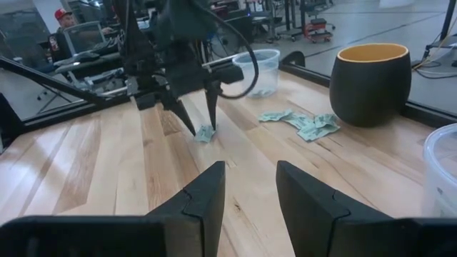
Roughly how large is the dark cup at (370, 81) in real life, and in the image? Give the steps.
Real size ≈ 12.7 cm
Opposite edges: (370, 43), (370, 126)
Size in the image = 126 − 43 = 83 px
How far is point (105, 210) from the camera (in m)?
0.313
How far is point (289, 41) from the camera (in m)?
3.927
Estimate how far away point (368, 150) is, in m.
0.312
